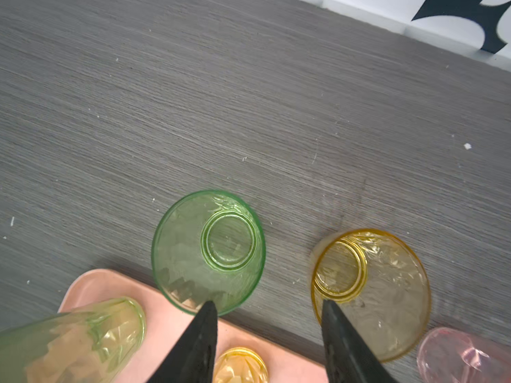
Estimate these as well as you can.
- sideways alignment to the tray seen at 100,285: 17.7 cm to the left
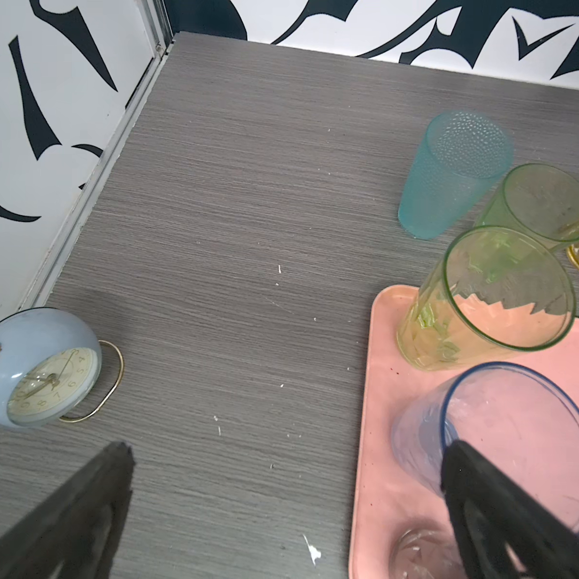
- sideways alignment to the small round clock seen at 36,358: 18.3 cm to the left
